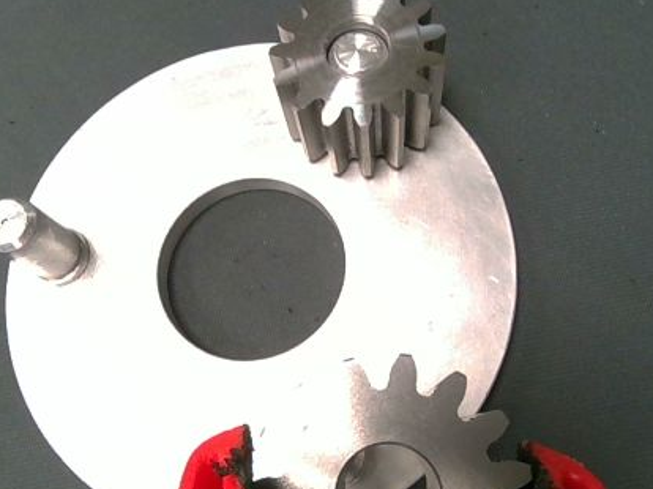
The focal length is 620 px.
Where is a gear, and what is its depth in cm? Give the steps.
Position in the image: (357, 65)
Opposite edges: (281, 99), (443, 55)
Size in the image = sqrt((443 - 281)**2 + (99 - 55)**2) = 168 px
Real size ~ 3.8 cm
Depth = focal length * real size / size in the image = 620 * 3.8 / 168 = 14.0 cm
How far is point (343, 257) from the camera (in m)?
0.161
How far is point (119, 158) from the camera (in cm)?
16.8
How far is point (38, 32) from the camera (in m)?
0.189
